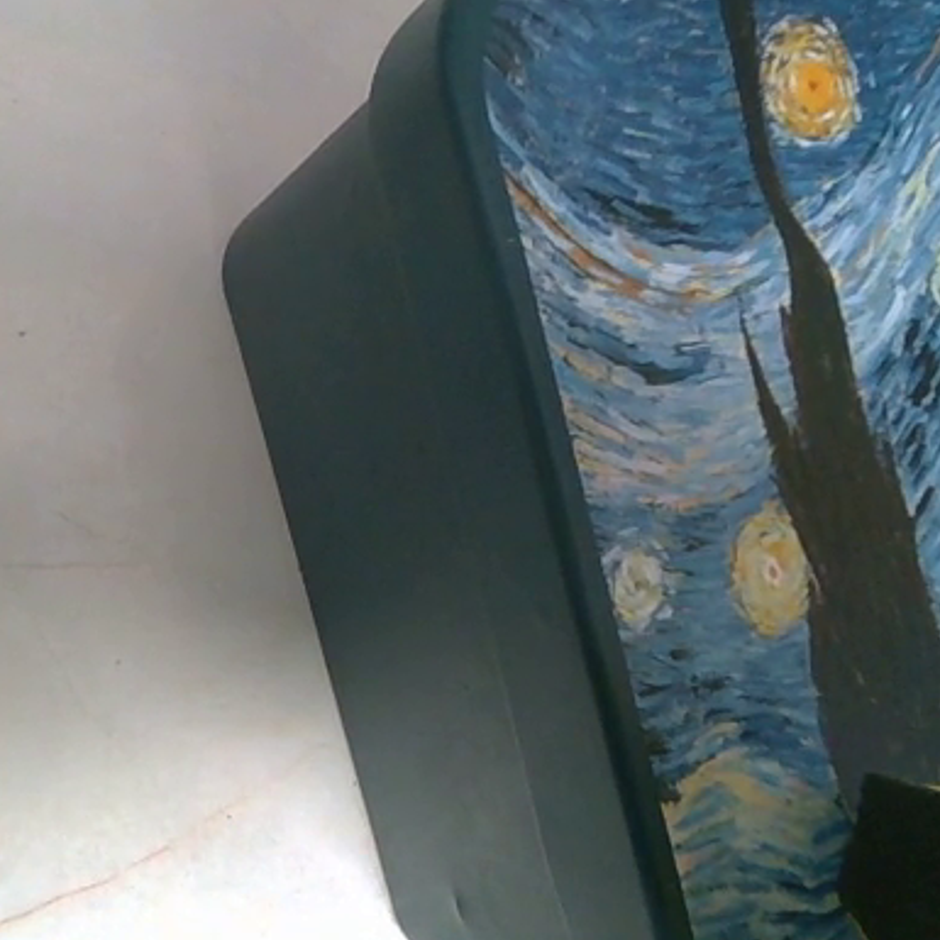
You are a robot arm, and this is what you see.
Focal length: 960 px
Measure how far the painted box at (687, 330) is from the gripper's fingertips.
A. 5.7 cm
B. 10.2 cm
A.
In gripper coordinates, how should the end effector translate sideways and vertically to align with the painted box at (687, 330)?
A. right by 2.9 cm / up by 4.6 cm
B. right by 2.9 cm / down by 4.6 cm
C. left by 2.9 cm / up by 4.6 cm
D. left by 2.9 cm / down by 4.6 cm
A.
